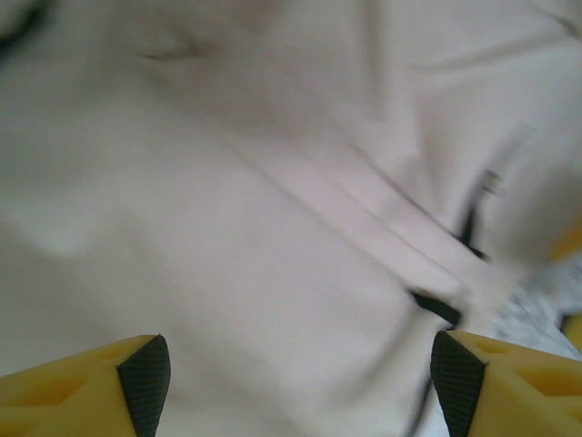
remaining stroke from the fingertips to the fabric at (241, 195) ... 4 in.
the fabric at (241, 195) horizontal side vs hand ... Left.
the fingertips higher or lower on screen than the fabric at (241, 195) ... Lower.
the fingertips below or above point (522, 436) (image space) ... Above.
